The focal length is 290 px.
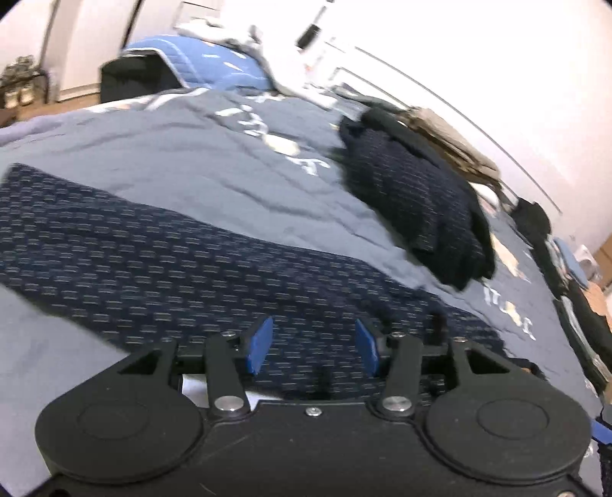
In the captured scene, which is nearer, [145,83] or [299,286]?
[299,286]

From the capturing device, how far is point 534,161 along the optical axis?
1.294 metres

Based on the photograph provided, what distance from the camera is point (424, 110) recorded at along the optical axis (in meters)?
1.201

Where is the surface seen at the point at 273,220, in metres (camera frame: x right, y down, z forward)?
(-0.042, -0.034, 0.295)

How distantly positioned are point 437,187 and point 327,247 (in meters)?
0.188

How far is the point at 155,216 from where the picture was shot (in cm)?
18.5

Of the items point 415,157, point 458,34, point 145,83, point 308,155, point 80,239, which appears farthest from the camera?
point 458,34

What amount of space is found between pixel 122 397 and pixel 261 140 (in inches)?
16.82

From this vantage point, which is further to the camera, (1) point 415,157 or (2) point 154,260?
(1) point 415,157

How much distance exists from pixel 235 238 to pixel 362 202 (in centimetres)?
26.0

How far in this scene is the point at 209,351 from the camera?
0.285ft

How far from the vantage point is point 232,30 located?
0.678 metres

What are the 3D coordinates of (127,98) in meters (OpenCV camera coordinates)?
(-0.501, -0.415, 0.562)

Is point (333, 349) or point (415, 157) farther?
point (415, 157)

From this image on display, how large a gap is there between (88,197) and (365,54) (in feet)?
5.572

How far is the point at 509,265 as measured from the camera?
0.713 metres

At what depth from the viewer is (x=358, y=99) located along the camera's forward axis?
1331mm

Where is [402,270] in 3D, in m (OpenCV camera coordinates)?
(0.111, 0.021, 0.348)

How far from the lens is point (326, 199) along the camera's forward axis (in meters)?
0.386

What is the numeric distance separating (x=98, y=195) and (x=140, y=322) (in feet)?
0.377

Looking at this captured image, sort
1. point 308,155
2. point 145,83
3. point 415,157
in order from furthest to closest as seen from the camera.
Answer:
point 145,83
point 308,155
point 415,157

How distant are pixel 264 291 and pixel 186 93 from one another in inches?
16.02

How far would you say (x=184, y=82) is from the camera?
0.556 m
